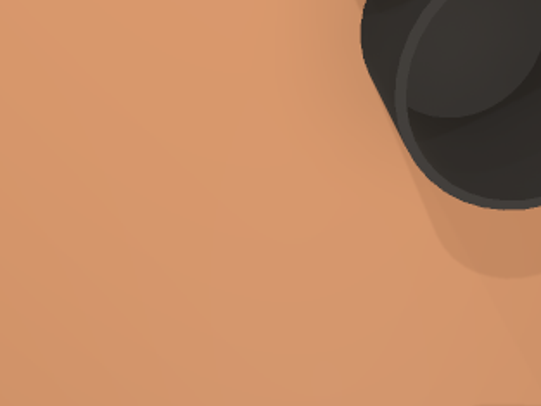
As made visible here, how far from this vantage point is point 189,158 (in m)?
0.296

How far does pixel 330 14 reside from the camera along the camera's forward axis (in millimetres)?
274

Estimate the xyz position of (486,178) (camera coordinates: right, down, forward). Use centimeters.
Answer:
(6.7, -0.7, 22.3)

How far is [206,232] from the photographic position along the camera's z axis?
30.9 cm

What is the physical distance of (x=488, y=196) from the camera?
20.9 centimetres

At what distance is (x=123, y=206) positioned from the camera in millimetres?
304

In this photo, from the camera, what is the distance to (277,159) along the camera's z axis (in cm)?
29.6

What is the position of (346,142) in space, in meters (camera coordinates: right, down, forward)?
(0.031, -0.024, 0.293)

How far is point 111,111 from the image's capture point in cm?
28.9

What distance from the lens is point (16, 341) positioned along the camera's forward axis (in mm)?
330
